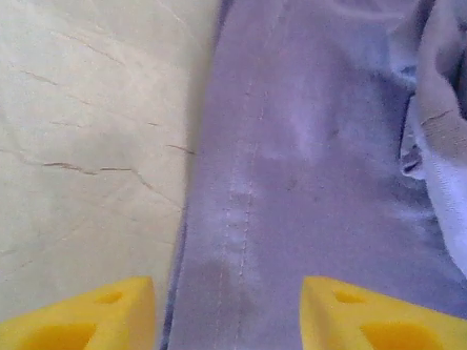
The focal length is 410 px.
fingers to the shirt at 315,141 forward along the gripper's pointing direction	7 cm
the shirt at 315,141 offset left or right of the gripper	right: 3 cm
